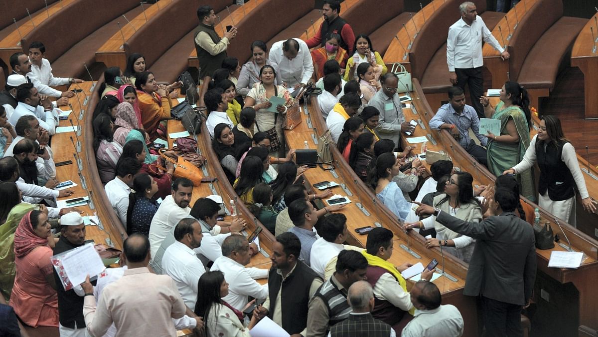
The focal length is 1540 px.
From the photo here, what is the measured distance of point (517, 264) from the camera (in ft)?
26.9

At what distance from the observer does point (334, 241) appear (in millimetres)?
8141

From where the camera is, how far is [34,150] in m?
10.2

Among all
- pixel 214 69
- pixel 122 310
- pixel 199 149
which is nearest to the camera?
pixel 122 310

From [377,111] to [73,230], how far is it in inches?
182

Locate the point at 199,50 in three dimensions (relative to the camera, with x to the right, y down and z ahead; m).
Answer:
(-0.97, -1.14, 14.91)

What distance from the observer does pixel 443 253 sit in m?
9.04

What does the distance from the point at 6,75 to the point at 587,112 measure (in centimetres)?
624

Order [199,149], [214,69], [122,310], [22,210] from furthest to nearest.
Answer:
[214,69] > [199,149] > [22,210] > [122,310]

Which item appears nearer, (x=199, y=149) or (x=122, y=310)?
(x=122, y=310)

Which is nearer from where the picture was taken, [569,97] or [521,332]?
[521,332]

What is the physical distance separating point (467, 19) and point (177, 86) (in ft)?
9.81

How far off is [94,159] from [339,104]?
2.25 m

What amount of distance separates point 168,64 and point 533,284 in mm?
9277

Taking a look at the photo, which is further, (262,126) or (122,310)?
(262,126)

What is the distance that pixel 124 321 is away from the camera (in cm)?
659

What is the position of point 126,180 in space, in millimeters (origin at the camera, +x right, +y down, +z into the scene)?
(-1132, 78, 10109)

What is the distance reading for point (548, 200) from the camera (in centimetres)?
1069

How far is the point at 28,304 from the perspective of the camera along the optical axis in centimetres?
800

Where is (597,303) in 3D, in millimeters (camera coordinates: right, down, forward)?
(1737, 783, 8977)

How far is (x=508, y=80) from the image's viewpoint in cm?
1675

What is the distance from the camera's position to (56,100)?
1398cm

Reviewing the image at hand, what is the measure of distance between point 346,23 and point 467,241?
6.72m
